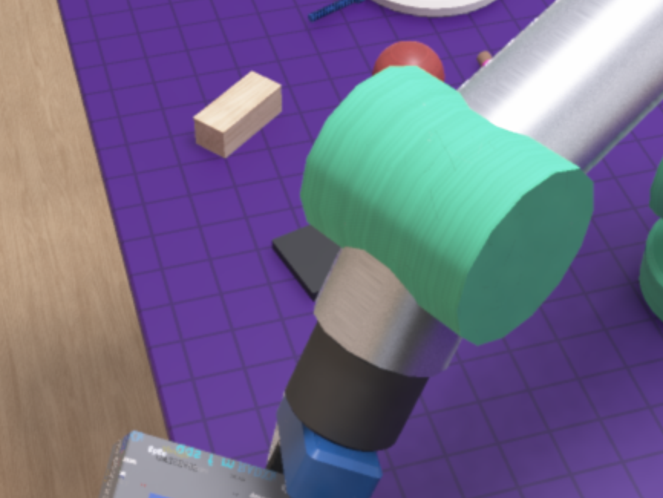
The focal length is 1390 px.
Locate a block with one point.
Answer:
(238, 114)

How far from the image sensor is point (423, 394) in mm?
898

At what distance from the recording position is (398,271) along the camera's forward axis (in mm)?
583

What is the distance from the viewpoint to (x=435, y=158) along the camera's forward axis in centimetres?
56.9

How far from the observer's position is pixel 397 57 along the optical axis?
1.06 meters

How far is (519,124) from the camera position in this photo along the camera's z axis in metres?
0.59

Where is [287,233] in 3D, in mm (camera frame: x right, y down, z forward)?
(-32, -11, 989)

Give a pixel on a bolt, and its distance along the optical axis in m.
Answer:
(337,5), 1.185 m

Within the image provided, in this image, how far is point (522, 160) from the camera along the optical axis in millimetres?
564

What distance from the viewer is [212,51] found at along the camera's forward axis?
3.784 feet

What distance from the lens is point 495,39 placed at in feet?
3.82
